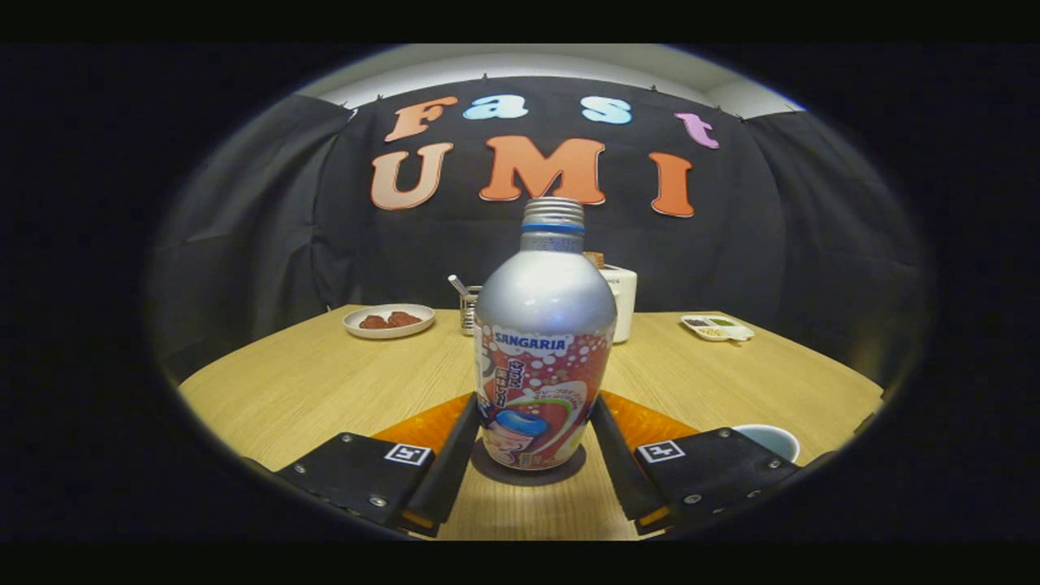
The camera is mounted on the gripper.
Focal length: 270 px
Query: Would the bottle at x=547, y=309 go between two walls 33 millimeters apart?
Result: No.
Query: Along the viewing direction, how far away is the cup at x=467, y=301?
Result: It's 48.7 centimeters away.
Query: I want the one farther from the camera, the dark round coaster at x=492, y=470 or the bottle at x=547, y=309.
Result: The dark round coaster, I'd say.
